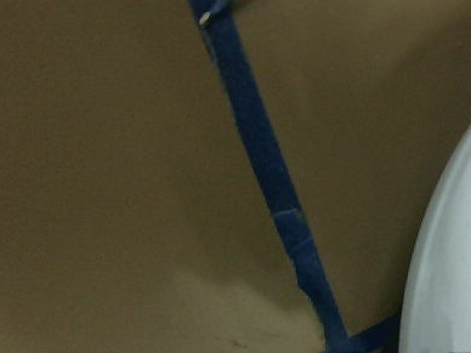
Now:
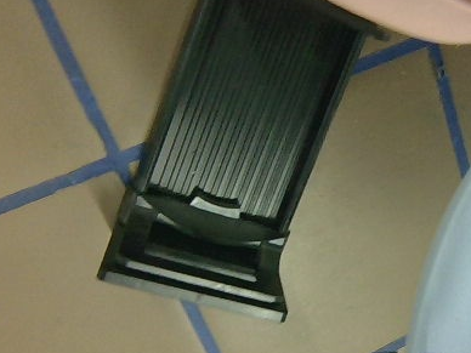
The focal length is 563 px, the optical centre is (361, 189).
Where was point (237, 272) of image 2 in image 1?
out of view
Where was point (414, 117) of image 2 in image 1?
out of view
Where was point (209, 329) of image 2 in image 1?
out of view
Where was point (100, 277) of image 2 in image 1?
out of view
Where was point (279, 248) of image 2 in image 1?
out of view
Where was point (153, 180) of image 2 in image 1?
out of view
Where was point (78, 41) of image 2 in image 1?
[297, 135]
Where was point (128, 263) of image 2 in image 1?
out of view
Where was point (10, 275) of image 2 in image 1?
out of view
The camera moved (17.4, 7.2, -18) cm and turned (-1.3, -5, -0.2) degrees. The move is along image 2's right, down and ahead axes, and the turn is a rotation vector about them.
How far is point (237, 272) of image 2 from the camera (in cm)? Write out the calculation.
Same point in image 1: out of view, so can't triangulate
Depth ≈ 36.8 cm
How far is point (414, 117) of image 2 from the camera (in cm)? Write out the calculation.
Same point in image 1: out of view, so can't triangulate
Depth ≈ 44.0 cm
